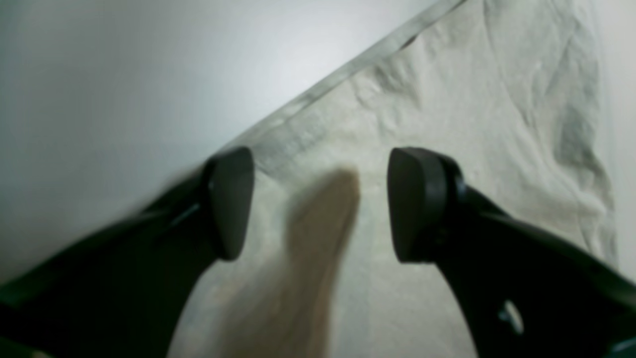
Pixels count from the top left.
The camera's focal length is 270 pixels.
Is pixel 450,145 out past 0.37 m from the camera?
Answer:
No.
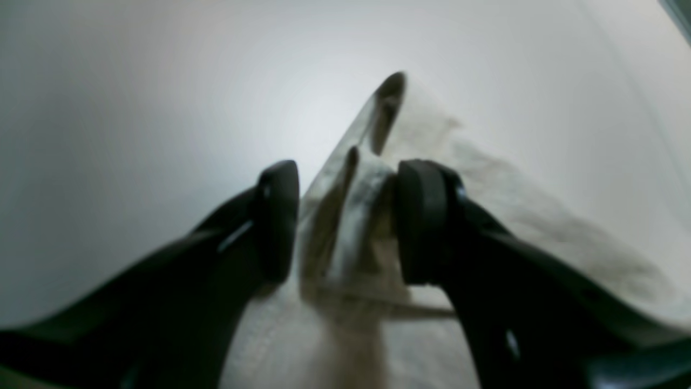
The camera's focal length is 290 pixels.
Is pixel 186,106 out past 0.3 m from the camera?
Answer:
No.
